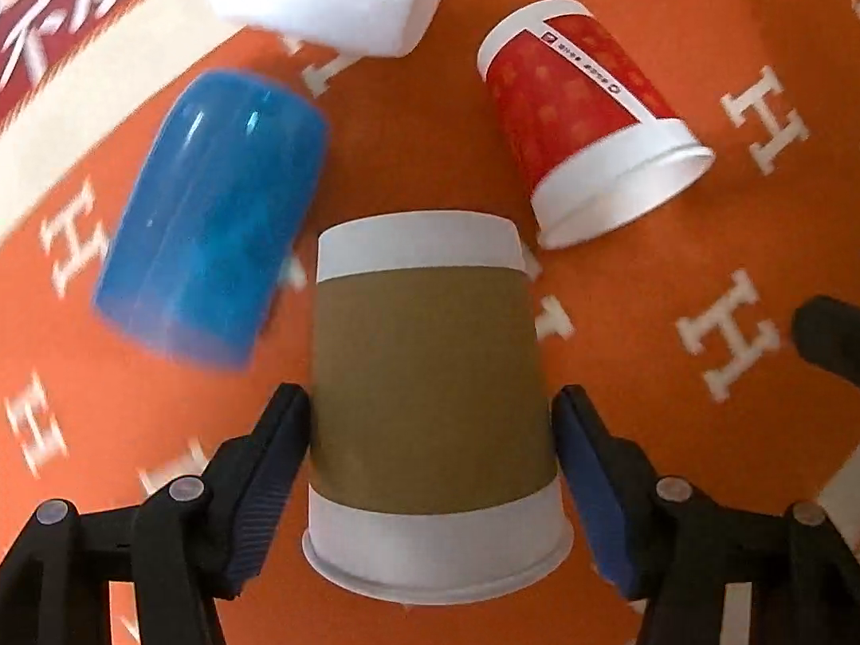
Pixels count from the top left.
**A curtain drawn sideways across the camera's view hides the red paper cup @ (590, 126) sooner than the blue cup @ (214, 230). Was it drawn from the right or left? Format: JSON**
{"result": "right"}

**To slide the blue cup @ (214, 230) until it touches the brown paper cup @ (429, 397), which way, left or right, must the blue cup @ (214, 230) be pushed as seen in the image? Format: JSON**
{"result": "right"}

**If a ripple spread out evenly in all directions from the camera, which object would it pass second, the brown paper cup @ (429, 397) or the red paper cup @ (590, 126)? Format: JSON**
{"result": "the red paper cup"}

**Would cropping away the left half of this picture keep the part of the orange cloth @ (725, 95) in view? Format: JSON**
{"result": "yes"}

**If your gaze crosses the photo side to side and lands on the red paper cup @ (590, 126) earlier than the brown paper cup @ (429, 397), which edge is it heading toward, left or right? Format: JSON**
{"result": "left"}

